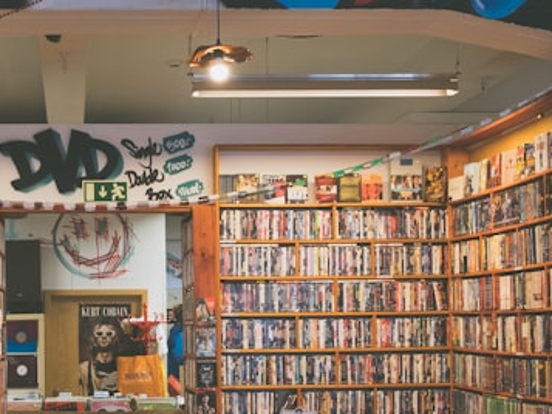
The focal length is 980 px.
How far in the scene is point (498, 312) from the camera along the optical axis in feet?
22.4

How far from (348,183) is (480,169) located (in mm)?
948

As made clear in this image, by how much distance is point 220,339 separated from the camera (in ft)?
23.4

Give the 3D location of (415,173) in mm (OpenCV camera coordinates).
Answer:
(1017, -231, 7671)

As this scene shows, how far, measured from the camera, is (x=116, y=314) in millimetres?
11251

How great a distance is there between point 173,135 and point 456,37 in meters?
2.29

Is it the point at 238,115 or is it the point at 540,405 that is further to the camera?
the point at 238,115

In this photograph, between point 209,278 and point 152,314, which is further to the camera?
point 152,314

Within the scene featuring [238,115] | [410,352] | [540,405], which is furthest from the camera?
[238,115]

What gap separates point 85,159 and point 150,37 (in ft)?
4.31

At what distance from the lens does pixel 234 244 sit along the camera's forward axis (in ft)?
24.0

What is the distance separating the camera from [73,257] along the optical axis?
438 inches

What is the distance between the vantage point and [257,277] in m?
7.33

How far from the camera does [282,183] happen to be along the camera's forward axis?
6982mm

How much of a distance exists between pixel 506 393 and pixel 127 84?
4621 mm

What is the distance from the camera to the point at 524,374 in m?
6.44

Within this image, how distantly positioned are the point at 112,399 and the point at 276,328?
1533 mm

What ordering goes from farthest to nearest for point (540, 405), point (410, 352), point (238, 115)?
point (238, 115)
point (410, 352)
point (540, 405)

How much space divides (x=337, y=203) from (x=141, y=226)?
4158mm

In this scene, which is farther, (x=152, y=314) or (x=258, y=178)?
(x=152, y=314)

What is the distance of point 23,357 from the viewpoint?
11.1 metres

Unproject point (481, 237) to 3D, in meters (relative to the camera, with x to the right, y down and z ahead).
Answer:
(1.40, 0.23, 7.11)

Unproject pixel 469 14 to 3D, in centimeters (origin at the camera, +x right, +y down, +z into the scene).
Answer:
(94, -94, 523)
